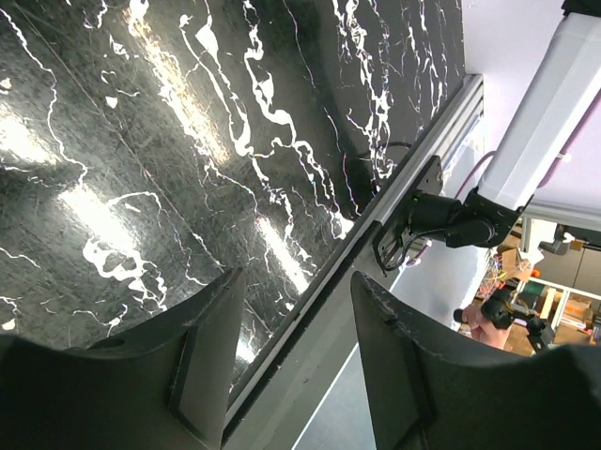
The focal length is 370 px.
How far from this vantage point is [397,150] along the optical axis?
0.48 metres

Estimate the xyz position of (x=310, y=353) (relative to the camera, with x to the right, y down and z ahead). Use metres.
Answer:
(0.010, 0.148, 0.432)

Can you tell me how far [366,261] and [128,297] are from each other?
0.31 meters

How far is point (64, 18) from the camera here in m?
0.18

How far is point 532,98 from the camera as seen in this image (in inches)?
13.99

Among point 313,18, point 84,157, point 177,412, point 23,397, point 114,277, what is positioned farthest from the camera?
point 313,18

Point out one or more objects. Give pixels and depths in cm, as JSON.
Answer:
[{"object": "metal rail", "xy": [329, 281], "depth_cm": 43.9}]

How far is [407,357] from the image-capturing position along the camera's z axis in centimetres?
7.5

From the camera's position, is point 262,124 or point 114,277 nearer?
point 114,277

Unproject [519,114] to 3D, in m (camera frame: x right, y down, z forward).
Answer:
(0.223, -0.116, 0.370)

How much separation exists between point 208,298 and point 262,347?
0.28m

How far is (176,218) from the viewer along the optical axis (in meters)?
0.26

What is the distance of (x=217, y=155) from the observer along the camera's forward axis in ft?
0.90

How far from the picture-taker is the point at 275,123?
309 mm

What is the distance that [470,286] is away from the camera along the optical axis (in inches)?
36.51

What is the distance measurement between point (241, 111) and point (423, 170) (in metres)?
0.34

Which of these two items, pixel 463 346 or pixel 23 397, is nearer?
pixel 23 397

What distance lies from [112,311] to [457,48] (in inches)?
22.70
